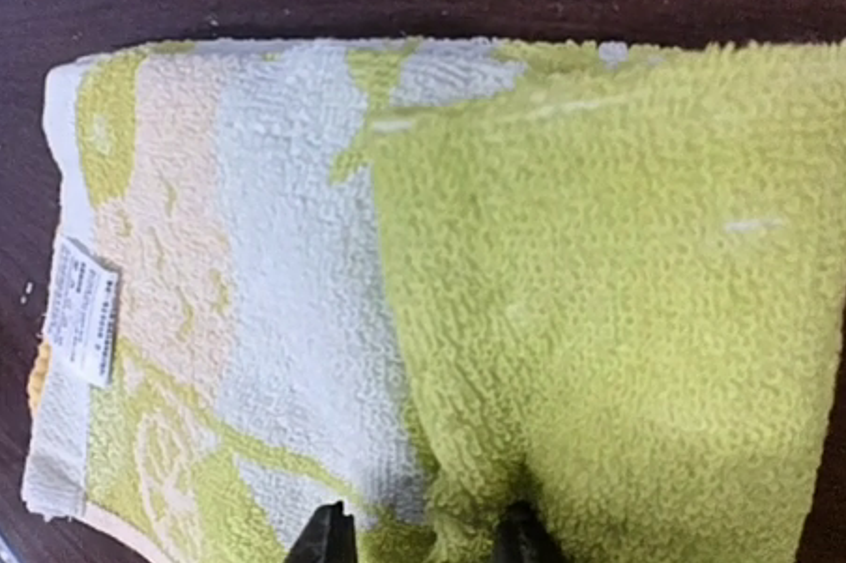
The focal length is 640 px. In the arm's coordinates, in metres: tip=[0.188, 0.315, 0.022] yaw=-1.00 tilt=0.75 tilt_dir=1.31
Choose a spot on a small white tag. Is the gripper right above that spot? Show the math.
Small white tag: at (81, 313)
Going straight down, the gripper lands at: (423, 532)
Gap right in the picture ≈ -0.099 m
Gap up in the picture ≈ 0.031 m
Picture right, in the arm's axes = (cos(yaw), sin(yaw)) = (cos(-1.00), sin(-1.00)) = (0.540, -0.841)
Picture up, in the arm's axes = (-sin(yaw), cos(yaw)) = (0.841, 0.540)
Move = gap right × picture right + gap up × picture up = -0.099 × (0.540, -0.841) + 0.031 × (0.841, 0.540) = (-0.027, 0.100) m
Target = tip + move = (0.188, 0.315) + (-0.027, 0.100) = (0.161, 0.415) m
Length of the move = √((-0.027)² + 0.100²) = 0.104 m
Lined up (within 0.02 m)? 0.104 ≥ 0.02, so no
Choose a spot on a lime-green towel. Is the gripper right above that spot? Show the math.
Lime-green towel: at (618, 244)
Going straight down, the gripper lands at: (423, 532)
Gap right in the picture ≈ 0.035 m
Gap up in the picture ≈ 0.045 m
Picture right, in the arm's axes = (cos(yaw), sin(yaw)) = (cos(-1.00), sin(-1.00)) = (0.540, -0.841)
Picture up, in the arm's axes = (-sin(yaw), cos(yaw)) = (0.841, 0.540)
Move = gap right × picture right + gap up × picture up = 0.035 × (0.540, -0.841) + 0.045 × (0.841, 0.540) = (0.057, -0.005) m
Target = tip + move = (0.188, 0.315) + (0.057, -0.005) = (0.245, 0.310) m
Length of the move = √(0.057² + (-0.005)²) = 0.057 m
Lined up (within 0.02 m)? 0.057 ≥ 0.02, so no
